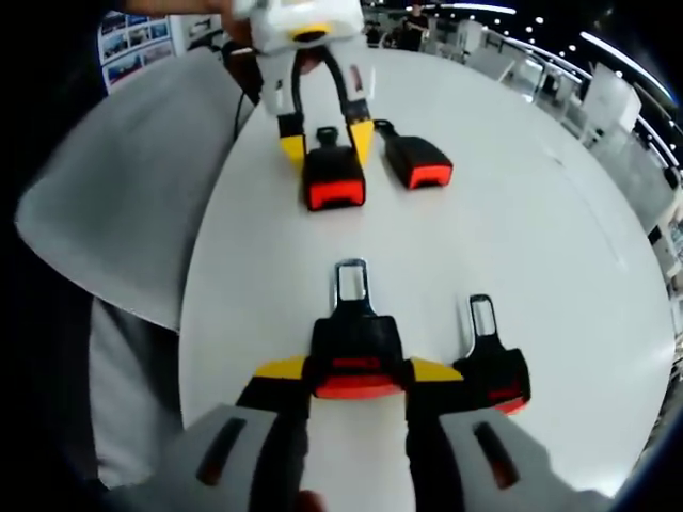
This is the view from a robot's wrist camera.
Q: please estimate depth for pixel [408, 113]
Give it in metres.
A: 0.30 m
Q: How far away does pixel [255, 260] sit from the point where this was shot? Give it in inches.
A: 6 in
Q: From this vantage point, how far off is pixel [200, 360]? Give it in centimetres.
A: 12 cm
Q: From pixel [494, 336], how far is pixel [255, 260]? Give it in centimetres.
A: 18 cm
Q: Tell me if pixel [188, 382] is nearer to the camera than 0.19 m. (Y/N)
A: Y
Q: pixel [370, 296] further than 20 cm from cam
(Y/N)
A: N
